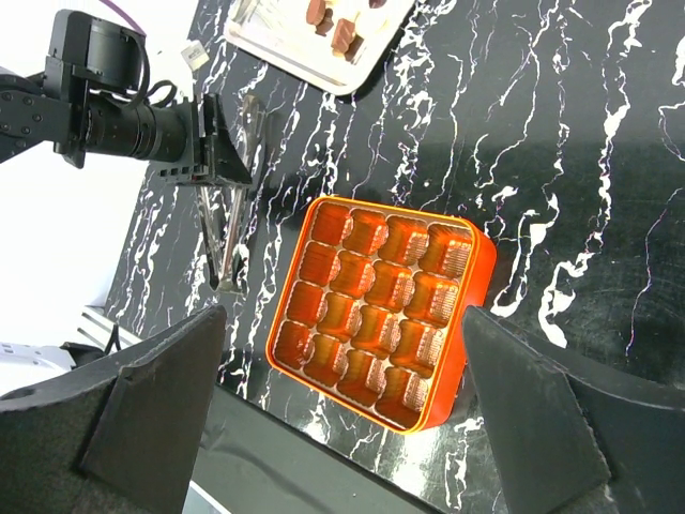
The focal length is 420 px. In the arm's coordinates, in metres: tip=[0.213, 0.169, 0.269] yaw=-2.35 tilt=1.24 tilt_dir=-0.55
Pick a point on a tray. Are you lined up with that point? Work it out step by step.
Tray: at (383, 281)
Where the gripper would land if it went straight down: (517, 355)
Gap right in the picture ≈ -0.110 m
Gap up in the picture ≈ 0.076 m
Picture right, in the arm's axes = (cos(yaw), sin(yaw)) = (cos(-2.35), sin(-2.35)) = (-0.703, -0.711)
Picture up, in the arm's axes = (-sin(yaw), cos(yaw)) = (0.711, -0.703)
Move = gap right × picture right + gap up × picture up = -0.110 × (-0.703, -0.711) + 0.076 × (0.711, -0.703) = (0.131, 0.025) m
Goal = tip + move = (0.213, 0.169) + (0.131, 0.025) = (0.344, 0.194) m
Distance to move = √(0.131² + 0.025²) = 0.133 m
Lined up (within 0.02 m)? 0.133 ≥ 0.02, so no
